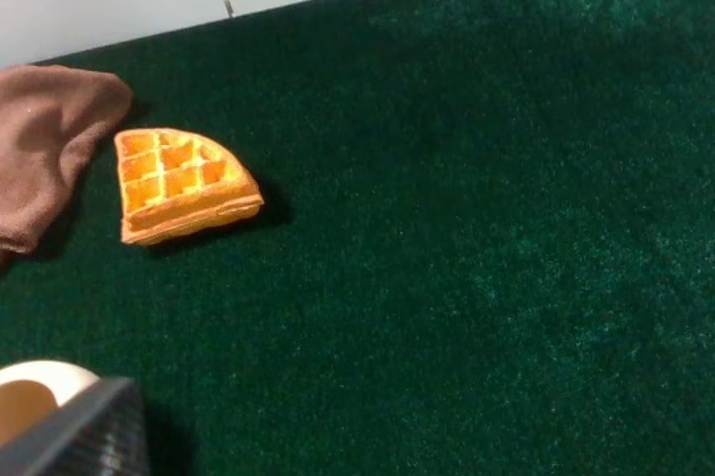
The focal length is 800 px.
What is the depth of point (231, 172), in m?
0.492
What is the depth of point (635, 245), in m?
0.467
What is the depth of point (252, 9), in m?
0.655
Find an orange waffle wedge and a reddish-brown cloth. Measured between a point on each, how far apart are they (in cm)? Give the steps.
Orange waffle wedge: pixel (180, 182), depth ≈ 49.3 cm
Reddish-brown cloth: pixel (45, 143), depth ≈ 54.3 cm
Difference across the image ≈ 10.8 cm
Depth difference = 54.3 - 49.3 = 5.0 cm
Distance = √(difference across the image² + depth difference²) = √(10.8² + 5.0²) = 11.9 cm
